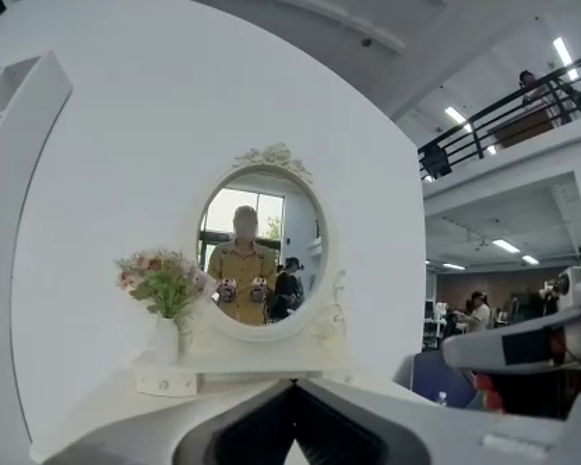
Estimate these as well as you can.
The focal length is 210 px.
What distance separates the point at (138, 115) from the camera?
In camera coordinates, the point at (138, 115) has a depth of 27in.
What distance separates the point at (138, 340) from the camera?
In camera coordinates, the point at (138, 340) has a depth of 20in.
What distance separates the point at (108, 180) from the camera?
In camera coordinates, the point at (108, 180) has a depth of 24in.
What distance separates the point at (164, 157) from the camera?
In camera coordinates, the point at (164, 157) has a depth of 26in.
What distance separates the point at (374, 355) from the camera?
In camera coordinates, the point at (374, 355) has a depth of 30in.
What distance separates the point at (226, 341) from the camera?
In camera coordinates, the point at (226, 341) has a depth of 23in.
